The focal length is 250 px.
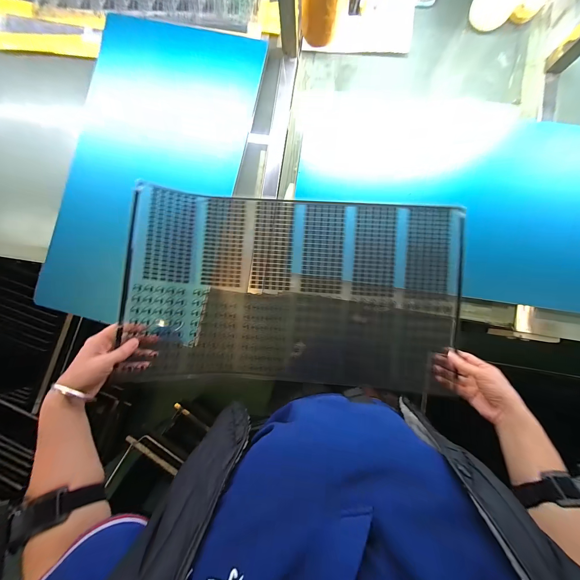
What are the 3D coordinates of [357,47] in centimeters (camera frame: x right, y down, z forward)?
(13.9, -50.0, 51.7)

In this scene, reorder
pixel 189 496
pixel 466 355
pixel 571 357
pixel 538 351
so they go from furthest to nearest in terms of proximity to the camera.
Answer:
pixel 538 351, pixel 571 357, pixel 466 355, pixel 189 496

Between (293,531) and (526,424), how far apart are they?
1.302 feet

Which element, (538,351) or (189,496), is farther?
(538,351)

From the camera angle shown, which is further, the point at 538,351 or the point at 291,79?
the point at 538,351

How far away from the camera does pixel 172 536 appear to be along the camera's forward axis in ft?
0.579

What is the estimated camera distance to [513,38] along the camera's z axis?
1.630 feet

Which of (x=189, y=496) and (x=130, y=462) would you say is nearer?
(x=189, y=496)

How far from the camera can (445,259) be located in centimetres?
47.7

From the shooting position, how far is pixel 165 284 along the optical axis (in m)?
0.467

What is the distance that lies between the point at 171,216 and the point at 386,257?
42.0cm

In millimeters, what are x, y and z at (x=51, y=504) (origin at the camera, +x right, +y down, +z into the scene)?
(-271, 243, 285)

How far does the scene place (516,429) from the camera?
0.369 m

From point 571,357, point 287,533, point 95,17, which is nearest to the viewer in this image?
point 287,533

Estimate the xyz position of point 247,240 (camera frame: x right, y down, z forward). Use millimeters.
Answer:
(-84, -98, 499)

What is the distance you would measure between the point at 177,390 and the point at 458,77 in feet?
4.764

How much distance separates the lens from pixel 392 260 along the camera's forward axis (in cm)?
48.0

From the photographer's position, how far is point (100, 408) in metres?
1.037

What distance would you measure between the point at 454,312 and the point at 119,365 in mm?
599

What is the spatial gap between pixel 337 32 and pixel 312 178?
0.284m

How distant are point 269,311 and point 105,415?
105.1cm

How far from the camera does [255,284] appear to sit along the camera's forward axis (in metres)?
0.496

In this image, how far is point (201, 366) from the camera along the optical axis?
47.9 cm
